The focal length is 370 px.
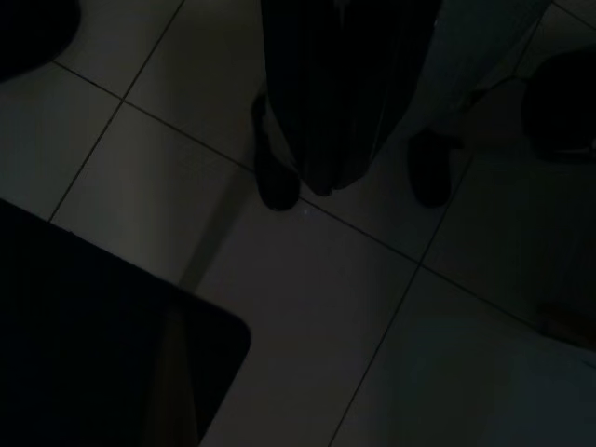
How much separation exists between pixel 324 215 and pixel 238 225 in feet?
0.485

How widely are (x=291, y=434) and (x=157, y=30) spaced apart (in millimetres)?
728

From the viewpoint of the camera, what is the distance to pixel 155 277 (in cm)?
60.9

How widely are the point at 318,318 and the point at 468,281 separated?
28.3 cm

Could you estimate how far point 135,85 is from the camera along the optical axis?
2.009ft

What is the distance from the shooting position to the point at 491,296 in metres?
0.679

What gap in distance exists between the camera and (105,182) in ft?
1.995

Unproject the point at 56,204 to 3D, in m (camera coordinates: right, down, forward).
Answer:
(-0.402, -0.045, 0.603)

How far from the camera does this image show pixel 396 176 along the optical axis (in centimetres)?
65.8

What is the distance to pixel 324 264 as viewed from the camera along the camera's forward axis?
644 millimetres

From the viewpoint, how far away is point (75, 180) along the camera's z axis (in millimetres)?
604

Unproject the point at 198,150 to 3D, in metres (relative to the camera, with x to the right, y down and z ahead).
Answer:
(-0.170, -0.137, 0.620)

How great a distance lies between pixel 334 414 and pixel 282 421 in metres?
0.092

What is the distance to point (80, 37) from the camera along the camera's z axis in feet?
1.990

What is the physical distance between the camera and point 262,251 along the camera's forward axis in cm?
63.1

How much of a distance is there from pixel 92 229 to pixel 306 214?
357 mm

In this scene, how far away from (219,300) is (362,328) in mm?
254

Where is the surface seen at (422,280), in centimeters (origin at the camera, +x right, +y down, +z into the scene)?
(21.9, 8.8, 66.3)
